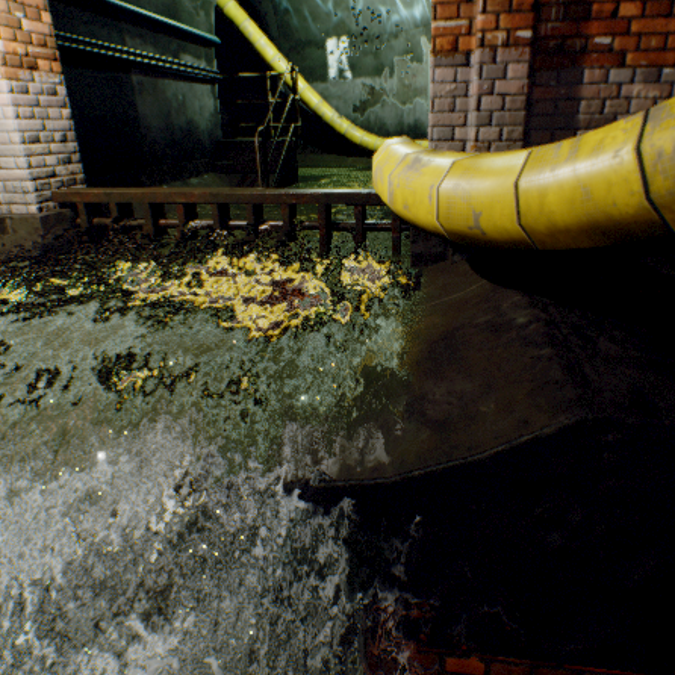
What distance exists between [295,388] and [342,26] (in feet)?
39.6

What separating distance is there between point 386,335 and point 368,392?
590 mm

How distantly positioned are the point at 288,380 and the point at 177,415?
71 cm

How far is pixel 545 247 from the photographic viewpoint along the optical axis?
1.75m

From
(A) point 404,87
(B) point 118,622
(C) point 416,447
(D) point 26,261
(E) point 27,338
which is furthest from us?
(A) point 404,87

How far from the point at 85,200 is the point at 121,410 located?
239 centimetres

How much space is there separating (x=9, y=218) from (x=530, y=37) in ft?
13.6

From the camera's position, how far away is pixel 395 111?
1158 centimetres

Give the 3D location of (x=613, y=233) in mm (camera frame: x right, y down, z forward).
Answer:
(898, -338, 1482)

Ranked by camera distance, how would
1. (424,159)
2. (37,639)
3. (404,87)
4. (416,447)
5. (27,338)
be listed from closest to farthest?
(416,447)
(424,159)
(37,639)
(27,338)
(404,87)

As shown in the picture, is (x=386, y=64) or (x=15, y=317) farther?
(x=386, y=64)

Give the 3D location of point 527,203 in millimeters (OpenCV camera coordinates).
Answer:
(692, -489, 1674)

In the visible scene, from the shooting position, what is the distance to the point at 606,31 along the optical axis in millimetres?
2740

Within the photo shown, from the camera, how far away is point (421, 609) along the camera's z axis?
1734 mm

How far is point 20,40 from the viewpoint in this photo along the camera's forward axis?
3802 mm

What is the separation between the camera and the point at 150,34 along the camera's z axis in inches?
255

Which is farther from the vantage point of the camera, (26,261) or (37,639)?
(26,261)

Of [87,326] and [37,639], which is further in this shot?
[87,326]

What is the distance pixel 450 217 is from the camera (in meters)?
2.07

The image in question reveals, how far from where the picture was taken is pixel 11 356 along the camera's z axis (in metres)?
3.08

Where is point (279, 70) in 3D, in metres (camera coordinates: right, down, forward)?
(-1.39, -6.51, 11.39)

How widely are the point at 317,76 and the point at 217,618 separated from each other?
12.9 meters

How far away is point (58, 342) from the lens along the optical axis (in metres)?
3.24
